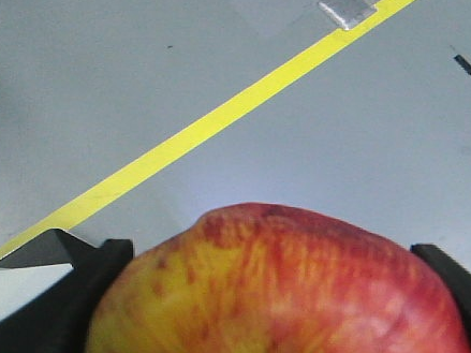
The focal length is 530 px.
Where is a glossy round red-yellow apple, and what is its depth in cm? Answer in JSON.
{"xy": [274, 312], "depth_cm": 8.3}
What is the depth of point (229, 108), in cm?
125.1
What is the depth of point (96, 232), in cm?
111.4
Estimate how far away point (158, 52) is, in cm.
130.6
